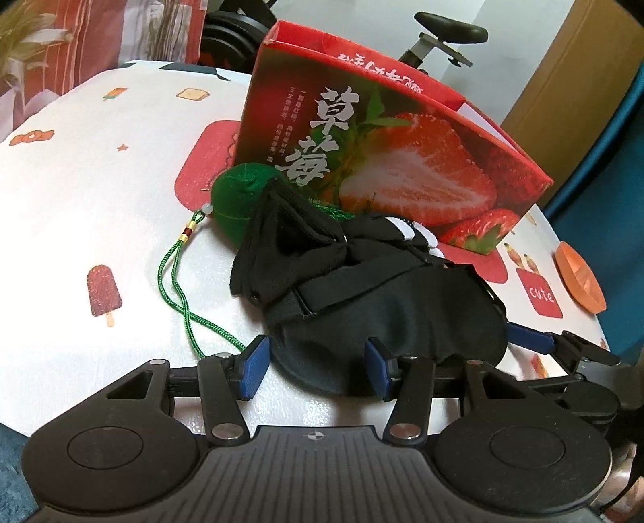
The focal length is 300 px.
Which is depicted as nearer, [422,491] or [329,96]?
[422,491]

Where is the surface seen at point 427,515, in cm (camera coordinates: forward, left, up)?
(3.4, -1.8, -3.9)

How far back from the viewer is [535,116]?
568mm

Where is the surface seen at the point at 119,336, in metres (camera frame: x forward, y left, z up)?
(0.138, 0.109, -0.037)

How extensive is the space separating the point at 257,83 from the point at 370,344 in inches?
6.80

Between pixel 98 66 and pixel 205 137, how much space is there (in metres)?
0.311

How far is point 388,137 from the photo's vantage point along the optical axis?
20.6 centimetres

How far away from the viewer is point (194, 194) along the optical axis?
22.3 cm

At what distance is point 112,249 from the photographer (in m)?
0.166

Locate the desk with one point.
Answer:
(81,193)

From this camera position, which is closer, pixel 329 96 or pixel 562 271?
pixel 329 96

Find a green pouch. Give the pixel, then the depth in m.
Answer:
(238,197), 0.176 m

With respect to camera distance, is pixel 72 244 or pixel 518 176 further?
pixel 518 176

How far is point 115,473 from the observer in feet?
0.121

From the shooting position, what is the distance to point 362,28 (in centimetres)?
88.3

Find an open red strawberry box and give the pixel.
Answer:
(395, 161)

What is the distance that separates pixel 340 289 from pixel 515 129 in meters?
0.790

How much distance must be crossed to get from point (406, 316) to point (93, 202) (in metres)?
0.244

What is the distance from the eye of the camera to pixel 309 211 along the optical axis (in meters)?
0.169

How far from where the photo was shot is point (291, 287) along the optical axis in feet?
0.535
